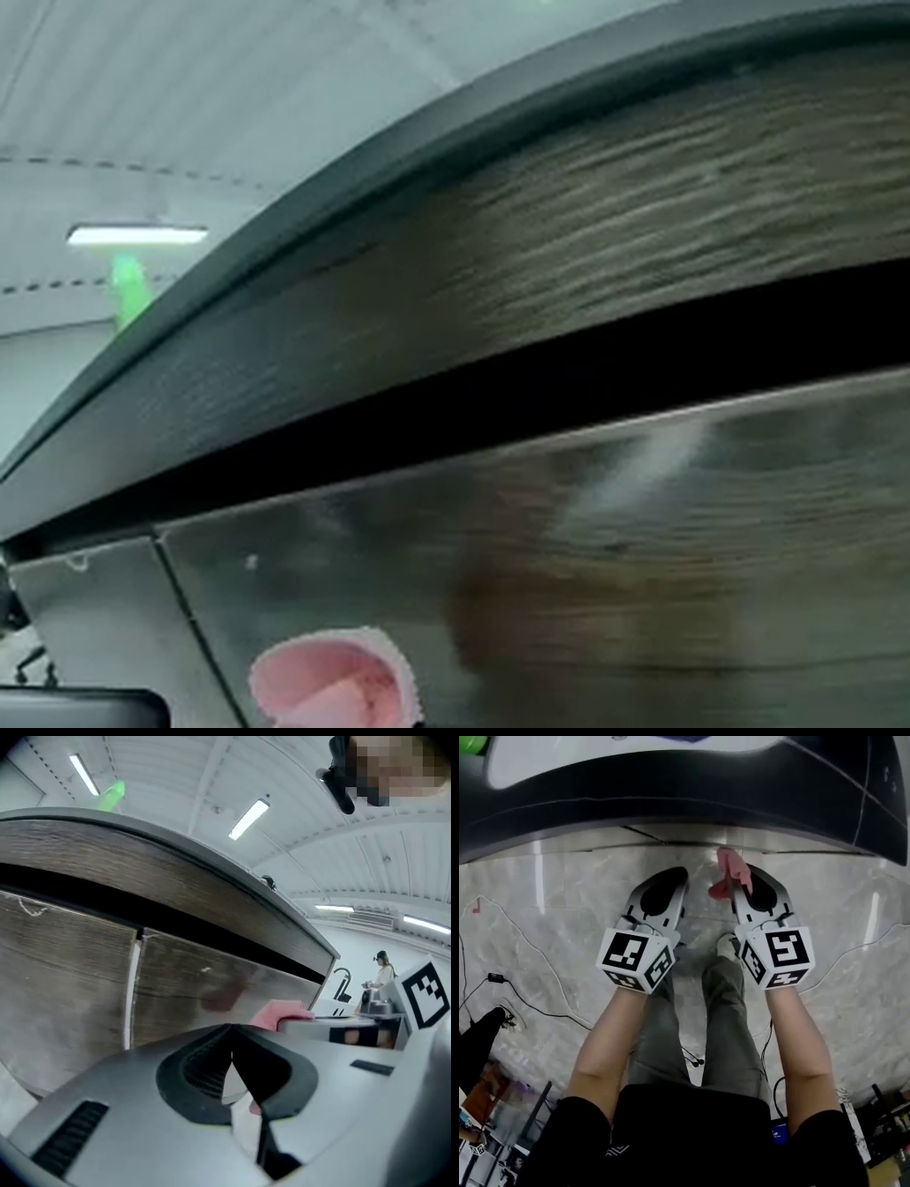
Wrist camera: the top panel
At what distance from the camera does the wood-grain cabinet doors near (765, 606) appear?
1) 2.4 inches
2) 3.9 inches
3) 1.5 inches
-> 2)
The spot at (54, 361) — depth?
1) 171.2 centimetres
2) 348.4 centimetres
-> 2)
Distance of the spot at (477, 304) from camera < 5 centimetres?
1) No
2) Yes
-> 1)
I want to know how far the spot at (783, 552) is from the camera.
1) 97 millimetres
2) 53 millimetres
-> 1)
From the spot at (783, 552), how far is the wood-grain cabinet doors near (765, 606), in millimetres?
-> 16 millimetres
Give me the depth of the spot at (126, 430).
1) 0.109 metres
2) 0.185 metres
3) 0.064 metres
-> 2)
